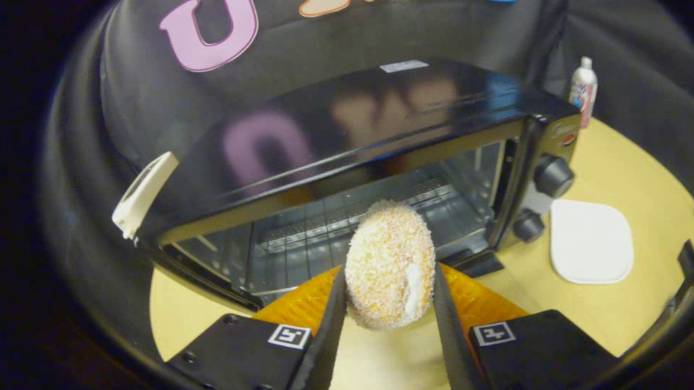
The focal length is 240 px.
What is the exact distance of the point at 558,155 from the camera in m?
0.112

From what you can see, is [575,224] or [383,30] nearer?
[575,224]

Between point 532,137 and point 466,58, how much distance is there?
0.596 m

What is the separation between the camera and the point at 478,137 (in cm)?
10.2

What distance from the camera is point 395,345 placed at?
0.631 feet

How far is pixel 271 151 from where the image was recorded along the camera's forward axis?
0.455 feet

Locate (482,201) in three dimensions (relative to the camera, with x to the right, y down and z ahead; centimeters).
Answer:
(12.2, 0.9, 19.0)

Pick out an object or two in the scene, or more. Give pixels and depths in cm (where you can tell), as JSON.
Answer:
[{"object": "toaster oven", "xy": [359, 148], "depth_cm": 11.2}, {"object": "wire rack", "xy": [331, 228]}, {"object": "small white bottle", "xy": [582, 91], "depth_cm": 25.5}, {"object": "white rounded plate", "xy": [590, 240]}, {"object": "table", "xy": [636, 178]}]

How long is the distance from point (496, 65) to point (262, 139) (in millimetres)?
727

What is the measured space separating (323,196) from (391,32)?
0.559 meters

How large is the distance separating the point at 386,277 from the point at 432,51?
626 mm

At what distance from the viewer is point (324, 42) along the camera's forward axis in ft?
1.444

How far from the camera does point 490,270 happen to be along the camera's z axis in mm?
201

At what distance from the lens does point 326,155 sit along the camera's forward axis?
116 mm

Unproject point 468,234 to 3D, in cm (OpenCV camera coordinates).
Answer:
(12.2, 4.9, 21.7)

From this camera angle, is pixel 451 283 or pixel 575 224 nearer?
pixel 451 283

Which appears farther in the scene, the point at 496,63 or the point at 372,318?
the point at 496,63

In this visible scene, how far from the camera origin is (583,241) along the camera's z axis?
0.581ft
